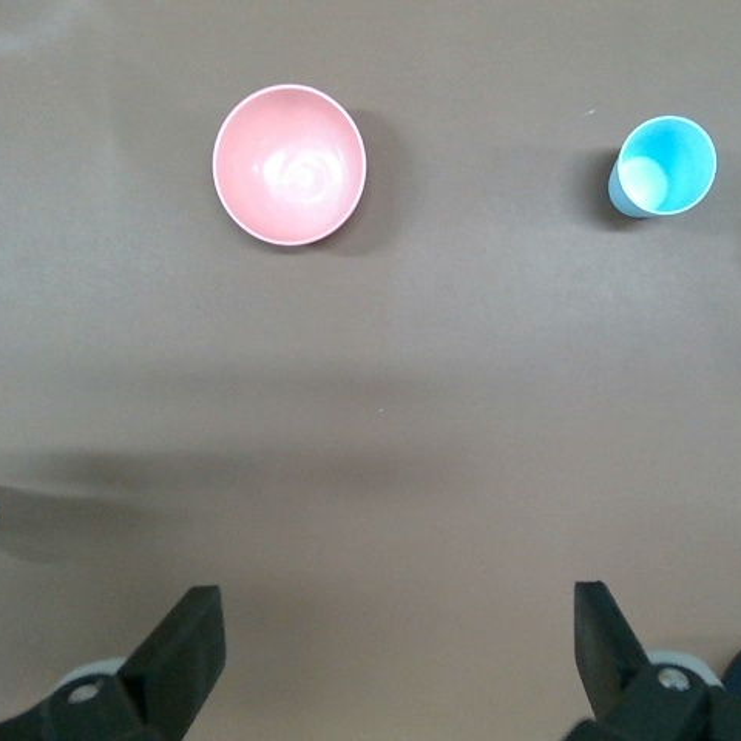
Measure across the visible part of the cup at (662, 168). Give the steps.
Real size ≈ 8.5 cm
Edge pixels: (662, 116), (662, 215)
Size in the image = 215 − 116 = 99 px
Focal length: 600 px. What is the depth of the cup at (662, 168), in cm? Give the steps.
Depth = focal length × real size ÷ size in the image = 600 × 8.5 ÷ 99 = 51.5 cm
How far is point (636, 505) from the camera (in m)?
0.58
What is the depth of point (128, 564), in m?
0.61
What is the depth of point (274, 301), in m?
0.58
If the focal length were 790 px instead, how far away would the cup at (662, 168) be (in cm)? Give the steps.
Depth = focal length × real size ÷ size in the image = 790 × 8.5 ÷ 99 = 67.8 cm
